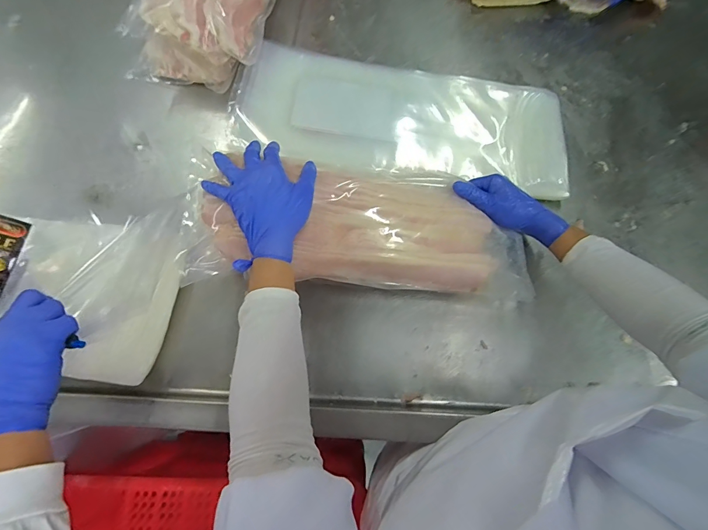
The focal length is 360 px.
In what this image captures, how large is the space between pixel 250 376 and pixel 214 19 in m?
0.536

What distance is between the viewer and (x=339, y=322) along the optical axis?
0.505 metres

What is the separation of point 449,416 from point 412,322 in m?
0.128

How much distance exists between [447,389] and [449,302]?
118 millimetres

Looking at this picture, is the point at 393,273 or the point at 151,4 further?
the point at 151,4

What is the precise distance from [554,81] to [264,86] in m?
0.487

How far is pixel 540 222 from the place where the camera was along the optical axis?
46.1 centimetres

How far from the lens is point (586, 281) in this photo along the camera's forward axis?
1.384ft

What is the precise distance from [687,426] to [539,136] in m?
0.469

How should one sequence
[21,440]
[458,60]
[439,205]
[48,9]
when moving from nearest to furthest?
1. [21,440]
2. [439,205]
3. [458,60]
4. [48,9]

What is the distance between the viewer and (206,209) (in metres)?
0.444

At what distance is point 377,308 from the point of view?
50.8cm

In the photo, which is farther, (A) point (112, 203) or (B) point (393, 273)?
(A) point (112, 203)

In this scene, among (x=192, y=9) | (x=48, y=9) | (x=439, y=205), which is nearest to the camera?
(x=439, y=205)

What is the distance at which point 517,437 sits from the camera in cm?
25.2

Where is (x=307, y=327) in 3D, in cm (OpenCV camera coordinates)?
(-6.5, 8.6, 49.6)

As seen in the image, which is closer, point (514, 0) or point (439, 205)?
point (439, 205)

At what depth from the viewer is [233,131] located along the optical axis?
0.570 metres

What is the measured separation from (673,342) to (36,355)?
612mm

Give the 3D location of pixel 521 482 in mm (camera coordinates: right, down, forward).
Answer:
(103, 133, 220)

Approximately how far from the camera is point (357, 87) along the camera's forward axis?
582mm

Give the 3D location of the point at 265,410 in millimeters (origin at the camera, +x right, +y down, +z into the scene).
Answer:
(-72, 118, 292)

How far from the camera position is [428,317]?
506 millimetres
